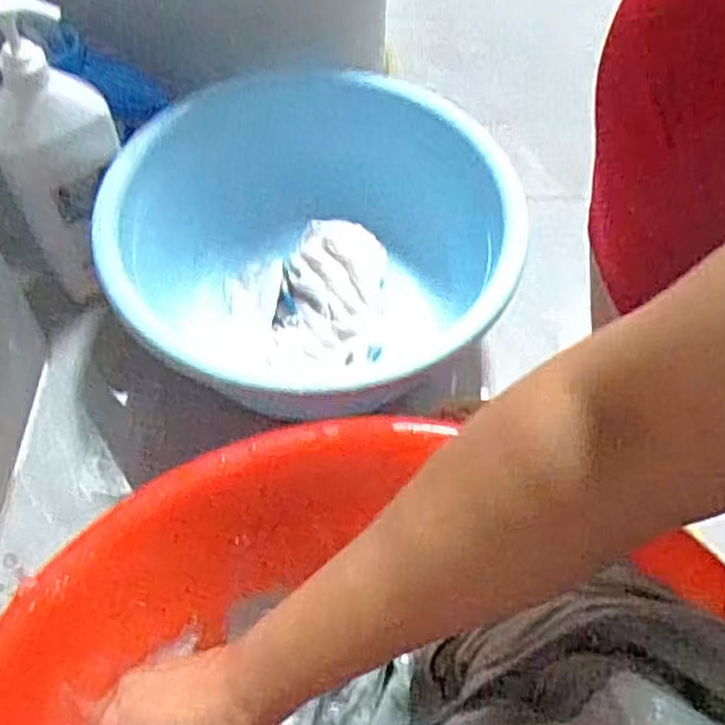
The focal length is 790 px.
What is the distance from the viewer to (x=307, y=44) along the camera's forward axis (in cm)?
111.7

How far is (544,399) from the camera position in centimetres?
31.2

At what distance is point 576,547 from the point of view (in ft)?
1.04

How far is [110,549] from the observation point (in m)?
0.49

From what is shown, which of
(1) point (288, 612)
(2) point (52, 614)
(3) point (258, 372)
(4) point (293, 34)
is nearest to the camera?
(1) point (288, 612)

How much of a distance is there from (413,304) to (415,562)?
471 mm

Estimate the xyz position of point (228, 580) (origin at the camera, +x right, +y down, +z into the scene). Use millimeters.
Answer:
(-93, 150, 539)

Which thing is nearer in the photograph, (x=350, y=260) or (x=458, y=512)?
(x=458, y=512)

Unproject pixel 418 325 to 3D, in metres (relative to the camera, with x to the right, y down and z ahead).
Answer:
(0.054, -0.036, 0.763)

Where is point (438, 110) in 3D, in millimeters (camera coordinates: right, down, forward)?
(70, -232, 731)

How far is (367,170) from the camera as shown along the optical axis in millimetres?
780

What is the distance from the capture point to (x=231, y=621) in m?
0.56

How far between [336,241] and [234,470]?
0.31 m

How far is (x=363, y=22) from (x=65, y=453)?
28.91 inches

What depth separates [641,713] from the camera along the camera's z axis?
401 mm

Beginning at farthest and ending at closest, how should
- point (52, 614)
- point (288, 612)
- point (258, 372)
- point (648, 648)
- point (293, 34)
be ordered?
point (293, 34) → point (258, 372) → point (52, 614) → point (648, 648) → point (288, 612)

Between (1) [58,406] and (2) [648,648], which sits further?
(1) [58,406]

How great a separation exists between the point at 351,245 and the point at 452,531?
0.48 metres

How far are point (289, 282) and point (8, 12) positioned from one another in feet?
0.99

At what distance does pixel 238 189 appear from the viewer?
2.579 feet

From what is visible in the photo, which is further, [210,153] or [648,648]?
[210,153]

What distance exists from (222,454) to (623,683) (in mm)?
273

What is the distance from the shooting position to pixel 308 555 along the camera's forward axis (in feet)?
1.82
